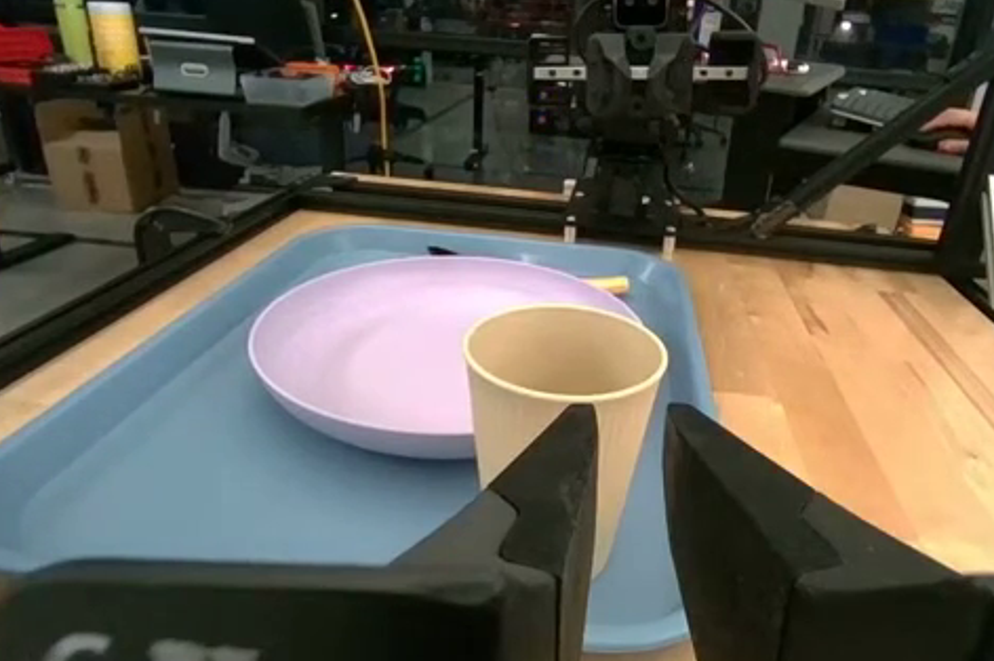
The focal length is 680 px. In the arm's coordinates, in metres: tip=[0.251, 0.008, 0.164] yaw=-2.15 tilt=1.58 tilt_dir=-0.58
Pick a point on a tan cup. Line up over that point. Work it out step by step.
Tan cup: pixel (554, 354)
Where the gripper would land: below the picture
Error right in the picture ≈ -0.009 m
Error up in the picture ≈ 0.198 m
Picture right, in the arm's axes = (cos(yaw), sin(yaw)) = (cos(-2.15), sin(-2.15)) = (-0.547, -0.837)
Picture up, in the arm's axes = (-sin(yaw), cos(yaw)) = (0.837, -0.547)
Move = error right × picture right + error up × picture up = -0.009 × (-0.547, -0.837) + 0.198 × (0.837, -0.547) = (0.171, -0.101) m
Target = tip + move = (0.251, 0.008) + (0.171, -0.101) = (0.422, -0.093) m
Length of the move = √(0.171² + (-0.101)²) = 0.199 m
Lined up to begin with (within 0.02 m)? 0.199 ≥ 0.02, so no
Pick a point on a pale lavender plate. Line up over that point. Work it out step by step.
Pale lavender plate: pixel (359, 337)
Where the gripper would land: below the picture
Error right in the picture ≈ -0.150 m
Error up in the picture ≈ 0.375 m
Picture right, in the arm's axes = (cos(yaw), sin(yaw)) = (cos(-2.15), sin(-2.15)) = (-0.547, -0.837)
Picture up, in the arm's axes = (-sin(yaw), cos(yaw)) = (0.837, -0.547)
Move = error right × picture right + error up × picture up = -0.150 × (-0.547, -0.837) + 0.375 × (0.837, -0.547) = (0.396, -0.080) m
Target = tip + move = (0.251, 0.008) + (0.396, -0.080) = (0.647, -0.072) m
Length of the move = √(0.396² + (-0.080)²) = 0.404 m
Lined up to begin with (within 0.02 m)? 0.404 ≥ 0.02, so no
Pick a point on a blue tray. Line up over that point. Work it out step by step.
Blue tray: pixel (167, 468)
Where the gripper would land: below the picture
Error right in the picture ≈ -0.209 m
Error up in the picture ≈ 0.217 m
Picture right, in the arm's axes = (cos(yaw), sin(yaw)) = (cos(-2.15), sin(-2.15)) = (-0.547, -0.837)
Picture up, in the arm's axes = (-sin(yaw), cos(yaw)) = (0.837, -0.547)
Move = error right × picture right + error up × picture up = -0.209 × (-0.547, -0.837) + 0.217 × (0.837, -0.547) = (0.296, 0.056) m
Target = tip + move = (0.251, 0.008) + (0.296, 0.056) = (0.547, 0.064) m
Length of the move = √(0.296² + 0.056²) = 0.301 m
Lined up to begin with (within 0.02 m)? 0.301 ≥ 0.02, so no
